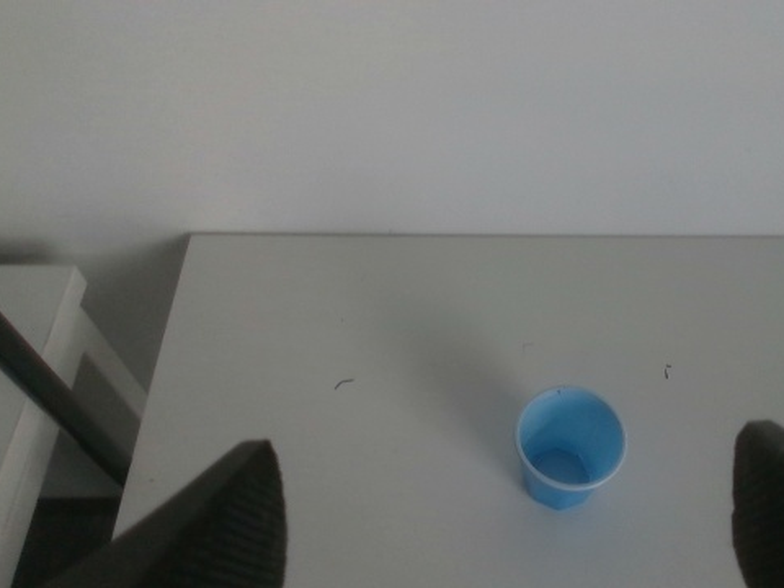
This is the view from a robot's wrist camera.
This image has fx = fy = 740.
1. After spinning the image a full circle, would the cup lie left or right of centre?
Right.
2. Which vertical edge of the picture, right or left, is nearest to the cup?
Right.
